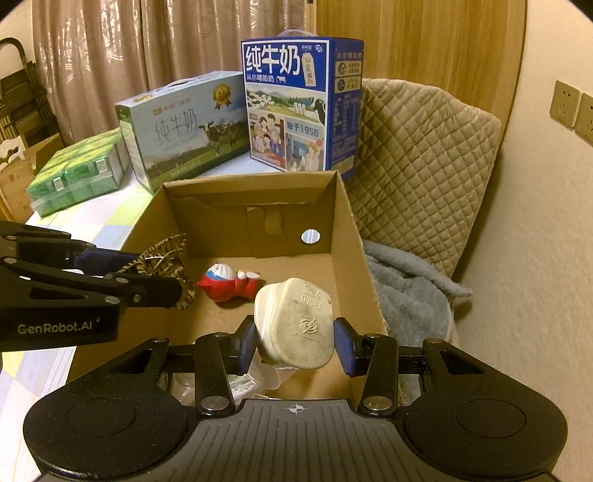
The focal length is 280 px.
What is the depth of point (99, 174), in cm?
49.9
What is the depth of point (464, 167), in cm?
52.9
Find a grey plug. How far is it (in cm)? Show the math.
Position in the image: (297, 323)
Edges: (294, 277), (294, 369)
Apparent size = 369 - 277 = 92 px
Real size ≈ 4.5 cm
Distance from the camera = focal length · real size / apparent size = 280 · 4.5 / 92 = 13.7 cm
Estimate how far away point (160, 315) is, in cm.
28.3
